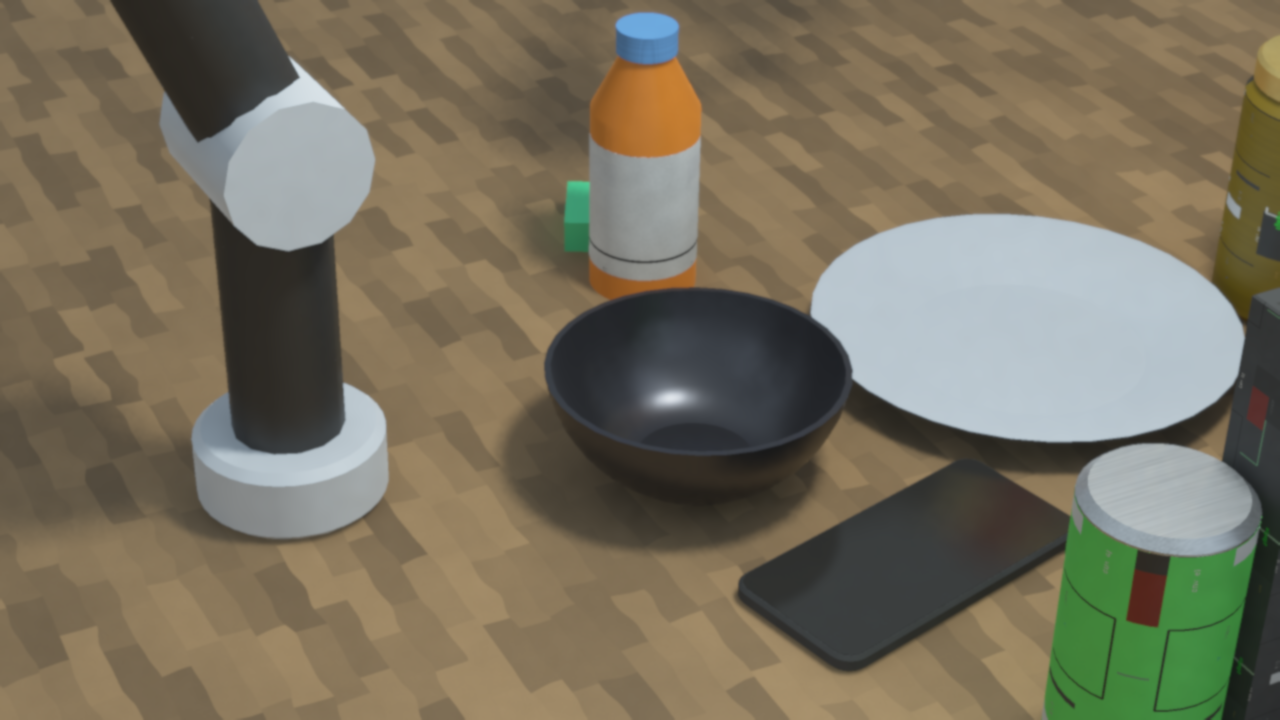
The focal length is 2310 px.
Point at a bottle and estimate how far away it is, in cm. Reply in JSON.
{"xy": [644, 164], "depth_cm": 112.0}
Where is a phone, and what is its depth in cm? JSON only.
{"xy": [905, 563], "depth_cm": 97.6}
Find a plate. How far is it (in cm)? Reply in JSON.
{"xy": [1030, 327], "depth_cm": 114.5}
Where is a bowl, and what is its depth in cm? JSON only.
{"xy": [697, 391], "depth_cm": 107.9}
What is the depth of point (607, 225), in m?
1.146
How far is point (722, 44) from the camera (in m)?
1.425
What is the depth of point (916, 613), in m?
0.948
